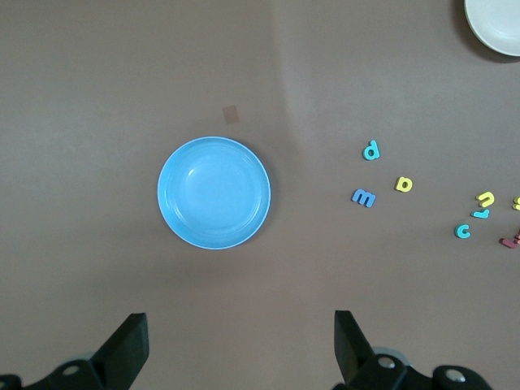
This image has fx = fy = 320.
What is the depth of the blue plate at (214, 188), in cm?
56.1
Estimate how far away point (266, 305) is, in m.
0.596
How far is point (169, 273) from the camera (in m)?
0.595
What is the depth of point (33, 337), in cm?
62.3
